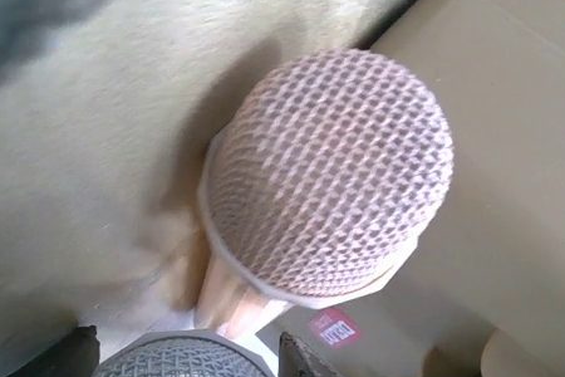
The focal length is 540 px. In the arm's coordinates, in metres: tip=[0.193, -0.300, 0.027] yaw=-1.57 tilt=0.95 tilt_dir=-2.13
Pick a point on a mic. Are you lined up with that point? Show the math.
Mic: at (329, 161)
Where the gripper would land if it went straight down: (128, 289)
Error right in the image ~ 0.035 m
Error up in the image ~ 0.064 m
Image right, in the arm's axes = (cos(yaw), sin(yaw)) = (cos(-1.57), sin(-1.57)) = (0.001, -1.000)
Image up, in the arm's axes = (-sin(yaw), cos(yaw)) = (1.000, 0.001)
Move = error right * image right + error up * image up = 0.035 * (0.001, -1.000) + 0.064 * (1.000, 0.001) = (0.064, -0.035) m
Target = tip + move = (0.193, -0.300) + (0.064, -0.035) = (0.257, -0.335) m
Length of the move = sqrt(0.064**2 + (-0.035)**2) = 0.073 m
Lined up (within 0.02 m)? 0.073 >= 0.02, so no
